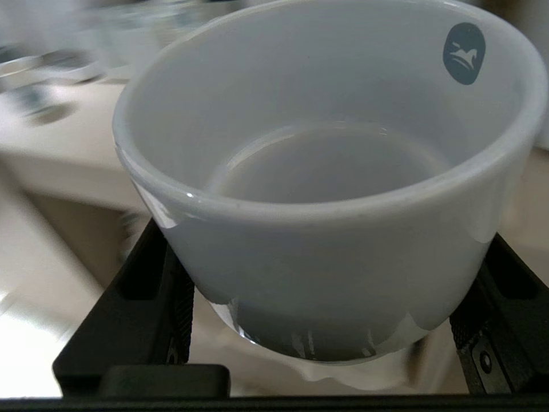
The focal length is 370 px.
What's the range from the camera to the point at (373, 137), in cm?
12.3
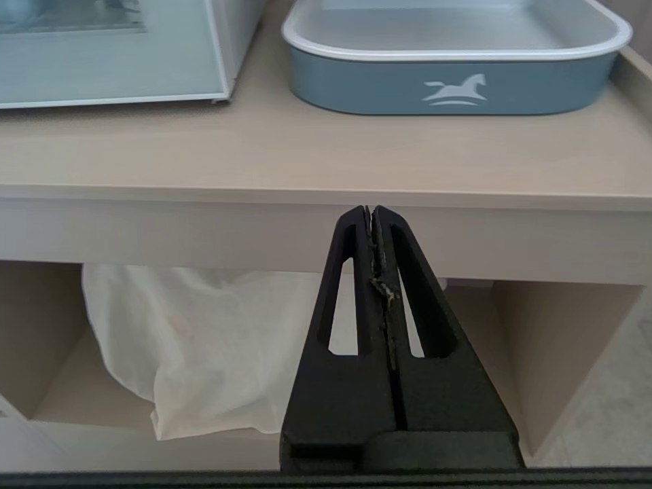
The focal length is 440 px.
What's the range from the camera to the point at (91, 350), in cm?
82.2
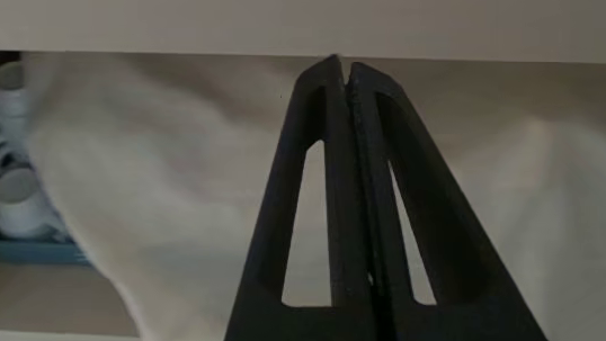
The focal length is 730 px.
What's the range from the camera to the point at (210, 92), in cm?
71.9
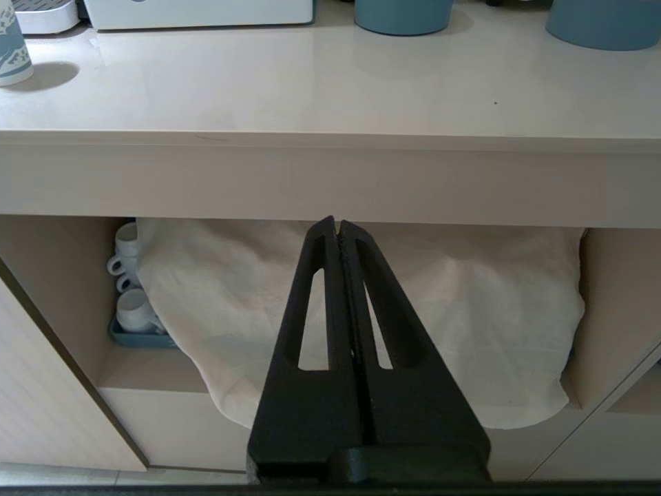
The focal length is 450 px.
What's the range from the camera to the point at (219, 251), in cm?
71.2
